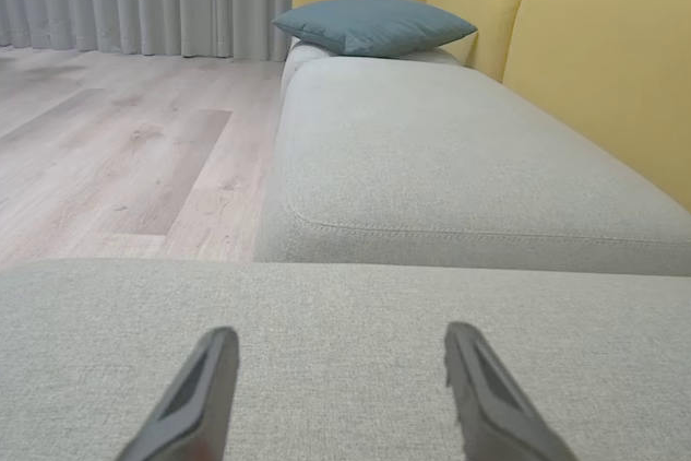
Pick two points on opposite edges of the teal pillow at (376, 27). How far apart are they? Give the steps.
True size ≈ 64.8 cm
Endpoints: (275, 27), (476, 27)
Size in the image = 476 − 275 = 201 px
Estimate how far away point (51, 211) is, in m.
1.347
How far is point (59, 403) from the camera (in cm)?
28.3
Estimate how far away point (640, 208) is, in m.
0.664
